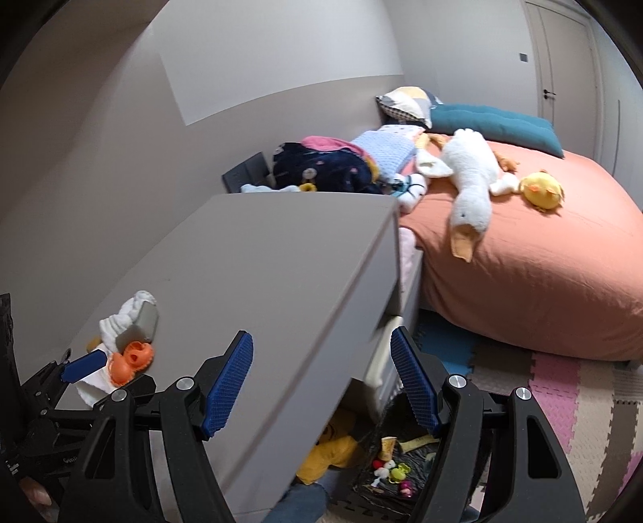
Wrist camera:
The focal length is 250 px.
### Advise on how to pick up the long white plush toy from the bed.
Grip its soft body gently and lift.

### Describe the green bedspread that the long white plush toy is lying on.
The bedspread under the white plush toy is salmon-orange, not green.

### Which of these is closer to the viewer: the spot @ (394,471) or the spot at pixel (365,312)?
spot at pixel (365,312)

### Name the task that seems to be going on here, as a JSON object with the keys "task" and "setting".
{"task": "tidying up scattered toys and clothes", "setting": "bedroom"}

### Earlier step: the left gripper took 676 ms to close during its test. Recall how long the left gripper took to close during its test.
676 ms

### How far is the spot @ (394,471) located from the spot at pixel (386,89) (inches)? Leave out the unit.
91.8

### Tell me which of the spot at pixel (205,433) and the spot at pixel (376,474) sits nearer to the lens.
spot at pixel (205,433)

### From where this photo was taken, how far away is the spot at pixel (352,361) (inches)? Leave out the unit.
13.4

